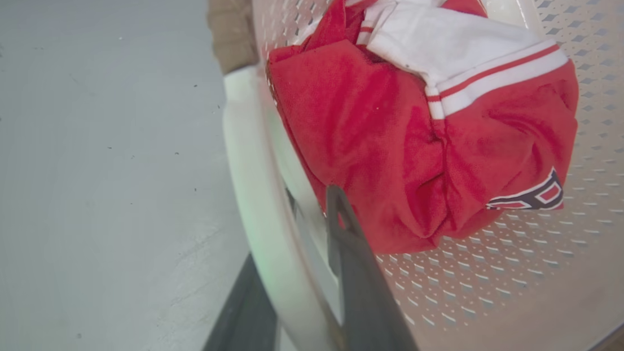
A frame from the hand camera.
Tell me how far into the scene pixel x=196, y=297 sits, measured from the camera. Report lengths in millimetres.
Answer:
About 241 mm.
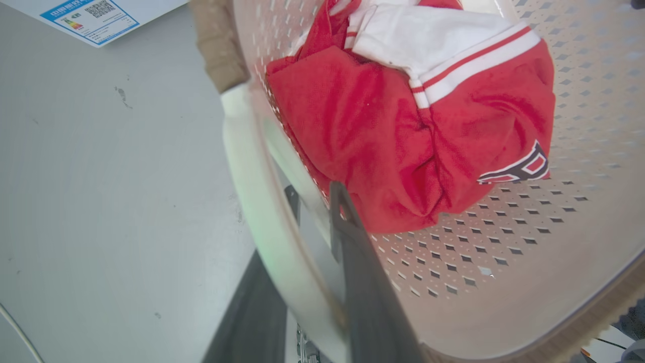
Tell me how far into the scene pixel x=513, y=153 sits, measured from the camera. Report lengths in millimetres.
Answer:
About 173 mm.
